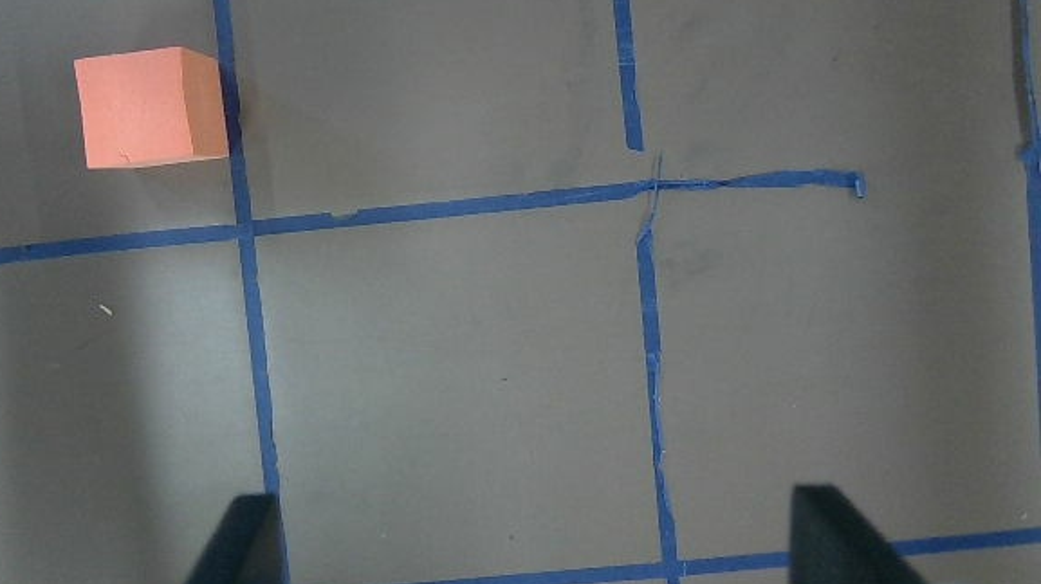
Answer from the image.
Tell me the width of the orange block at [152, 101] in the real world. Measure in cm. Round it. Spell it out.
eight centimetres
